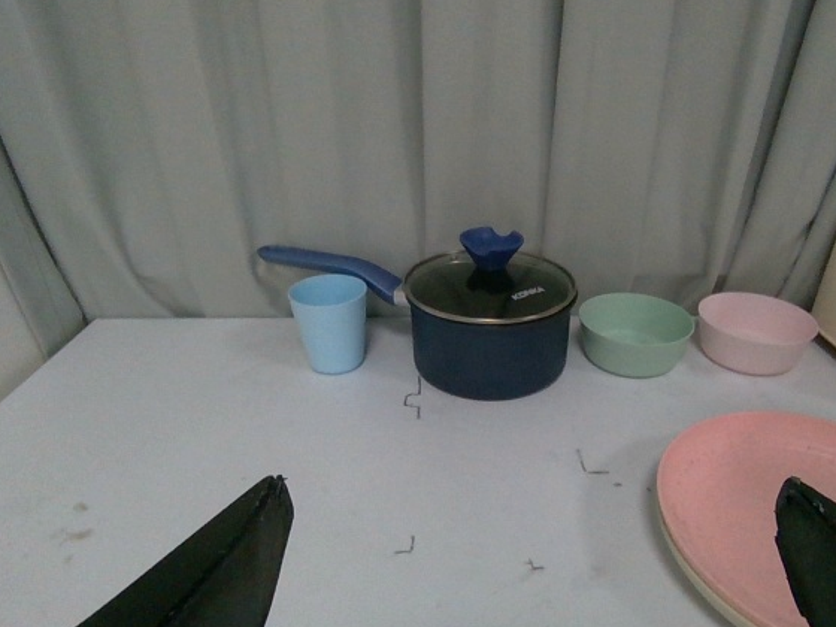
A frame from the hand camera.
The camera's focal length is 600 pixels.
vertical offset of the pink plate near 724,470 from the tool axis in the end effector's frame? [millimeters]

The gripper's vertical error to the pink plate near 724,470, expressed in its own frame, is 245mm down.

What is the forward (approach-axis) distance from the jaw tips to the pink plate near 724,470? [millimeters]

The forward offset of the pink plate near 724,470 from the gripper's fingertips along the gripper's axis is 285mm.

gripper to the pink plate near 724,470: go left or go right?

From the hand's current position, the pink plate near 724,470 is to the right.

